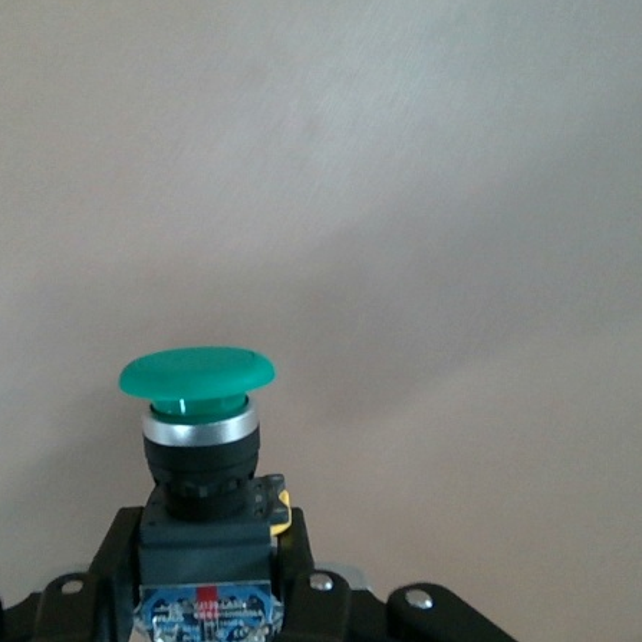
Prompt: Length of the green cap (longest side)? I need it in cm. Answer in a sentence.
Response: The object referred to as the green cap is roughly 3.7cm long.

